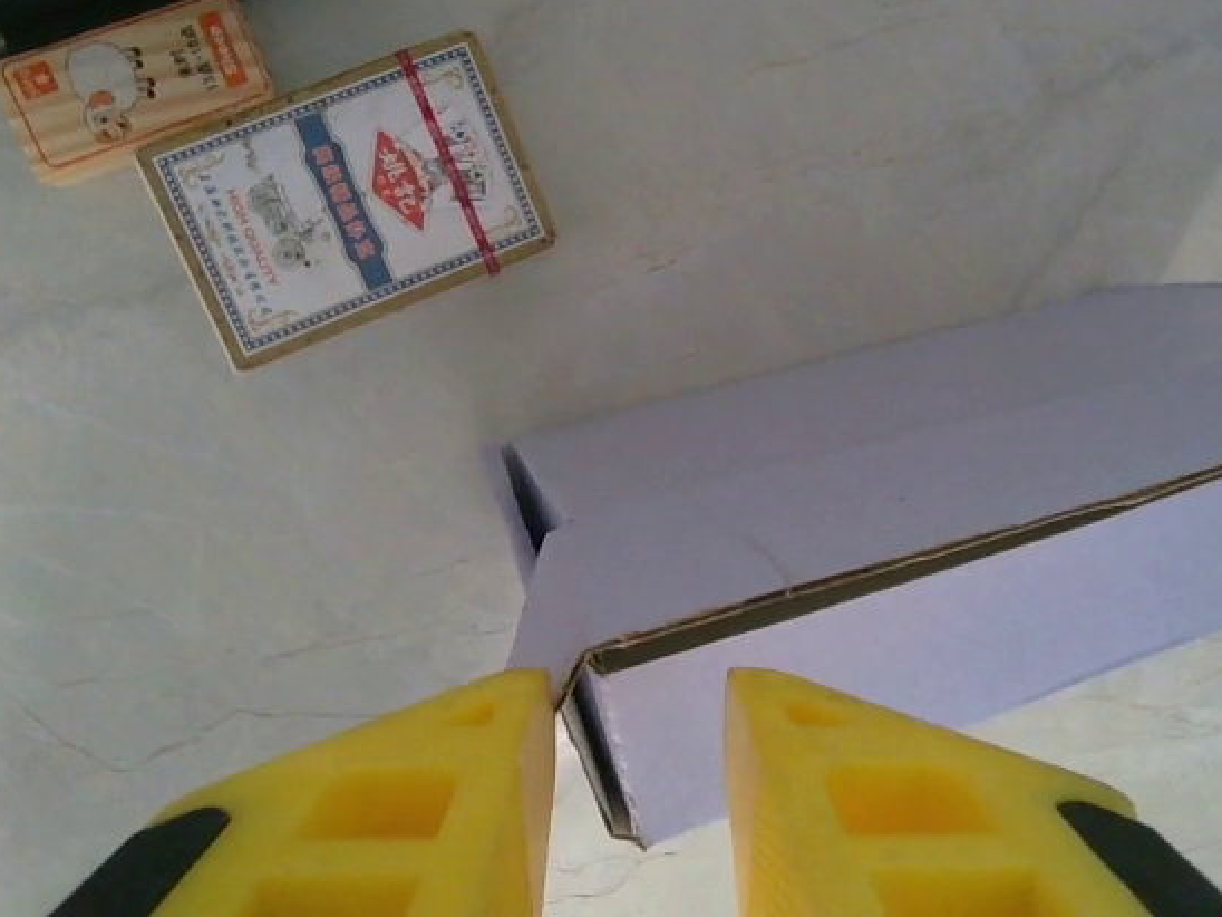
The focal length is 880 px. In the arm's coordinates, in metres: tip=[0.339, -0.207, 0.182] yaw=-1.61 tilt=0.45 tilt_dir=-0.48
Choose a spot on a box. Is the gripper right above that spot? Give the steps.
Box: pixel (351, 197)
Spot straight below the gripper: (618, 671)
Gap right in the image ≈ -0.042 m
Gap up in the image ≈ 0.076 m
Image right, in the arm's axes = (cos(yaw), sin(yaw)) = (cos(-1.61), sin(-1.61)) = (-0.039, -0.999)
Image up, in the arm's axes = (-sin(yaw), cos(yaw)) = (0.999, -0.039)
Move = gap right × image right + gap up × image up = -0.042 × (-0.039, -0.999) + 0.076 × (0.999, -0.039) = (0.078, 0.039) m
New position = tip + move = (0.339, -0.207) + (0.078, 0.039) = (0.417, -0.168) m
Distance to move = √(0.078² + 0.039²) = 0.087 m
Lined up (within 0.02 m)? 0.087 ≥ 0.02, so no
